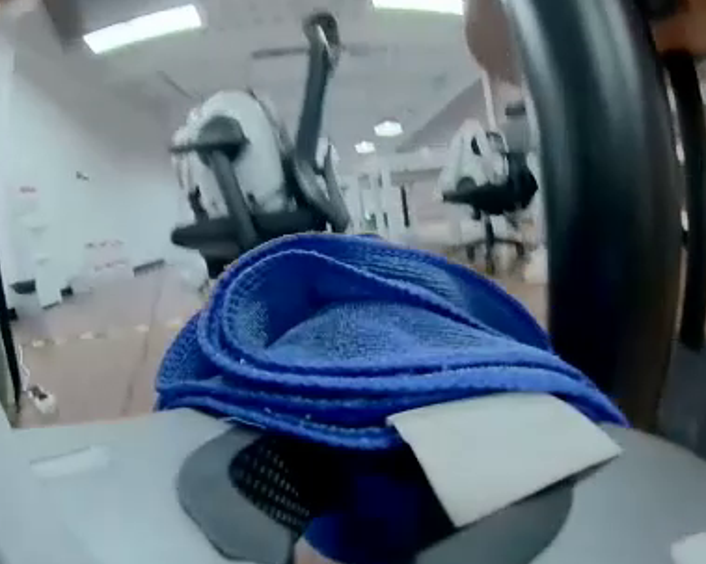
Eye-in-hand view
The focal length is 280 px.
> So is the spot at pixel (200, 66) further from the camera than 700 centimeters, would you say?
No.
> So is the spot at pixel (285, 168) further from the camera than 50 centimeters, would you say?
Yes.
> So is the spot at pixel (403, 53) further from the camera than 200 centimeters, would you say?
Yes.
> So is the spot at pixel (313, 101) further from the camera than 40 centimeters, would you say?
Yes.
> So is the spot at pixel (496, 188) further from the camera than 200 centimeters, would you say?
No.
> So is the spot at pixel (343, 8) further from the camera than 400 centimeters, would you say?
No.
